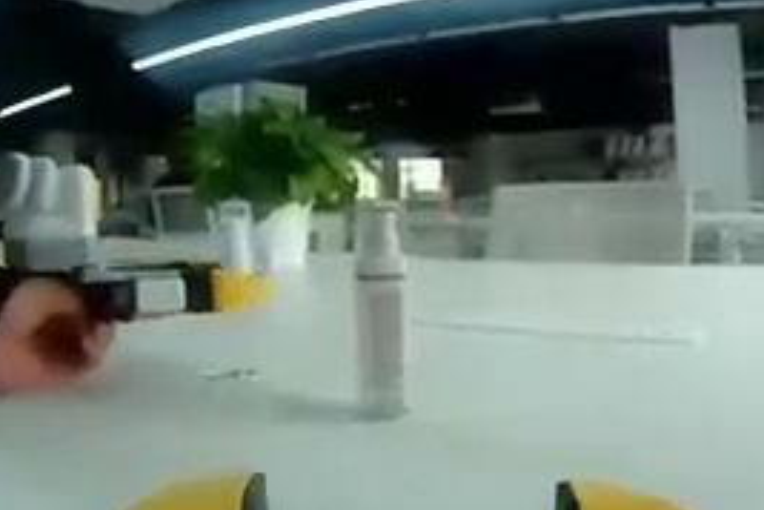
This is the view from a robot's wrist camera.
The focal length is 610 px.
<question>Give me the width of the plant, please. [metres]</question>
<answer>0.181</answer>
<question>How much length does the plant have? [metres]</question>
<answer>0.299</answer>
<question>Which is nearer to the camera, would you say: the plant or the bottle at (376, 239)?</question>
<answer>bottle</answer>
